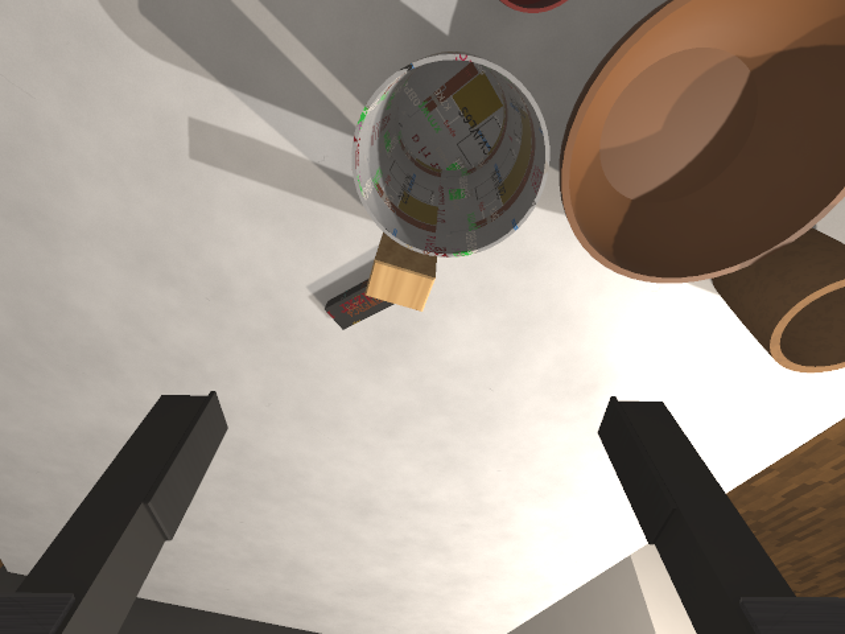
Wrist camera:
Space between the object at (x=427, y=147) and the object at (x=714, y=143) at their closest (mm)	18
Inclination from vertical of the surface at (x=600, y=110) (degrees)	50
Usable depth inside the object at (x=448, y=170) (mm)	86
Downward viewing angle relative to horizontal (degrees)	53
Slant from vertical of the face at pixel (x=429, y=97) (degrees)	90
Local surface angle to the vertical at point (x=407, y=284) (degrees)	90
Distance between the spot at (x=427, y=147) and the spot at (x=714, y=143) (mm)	142
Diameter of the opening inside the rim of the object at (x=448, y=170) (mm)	62
